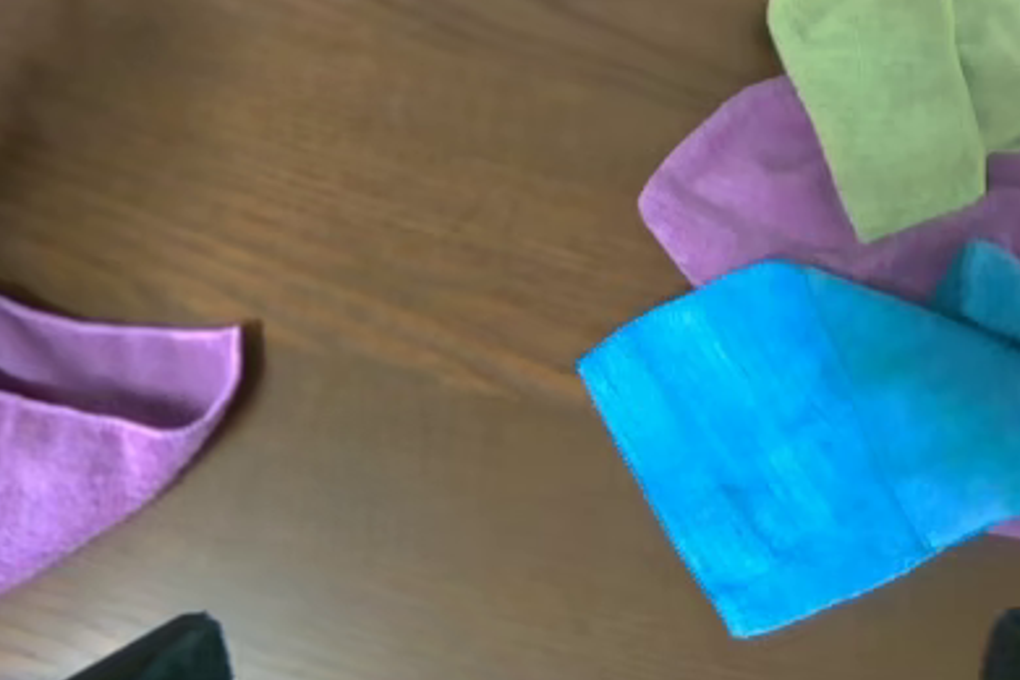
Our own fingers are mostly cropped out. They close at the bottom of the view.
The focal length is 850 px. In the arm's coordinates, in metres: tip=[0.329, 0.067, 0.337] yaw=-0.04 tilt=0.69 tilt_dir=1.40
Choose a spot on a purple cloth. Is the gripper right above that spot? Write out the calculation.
Purple cloth: at (738, 197)
Spot straight below the gripper: (522, 608)
Offset right in the picture ≈ 0.113 m
Offset up in the picture ≈ 0.222 m
Picture right, in the arm's axes = (cos(yaw), sin(yaw)) = (cos(-0.04), sin(-0.04)) = (0.999, -0.040)
Picture up, in the arm's axes = (-sin(yaw), cos(yaw)) = (0.040, 0.999)
Move = offset right × picture right + offset up × picture up = 0.113 × (0.999, -0.040) + 0.222 × (0.040, 0.999) = (0.122, 0.217) m
Goal = tip + move = (0.329, 0.067) + (0.122, 0.217) = (0.451, 0.284) m
Distance to move = √(0.122² + 0.217²) = 0.249 m
Lined up (within 0.02 m)? 0.249 ≥ 0.02, so no
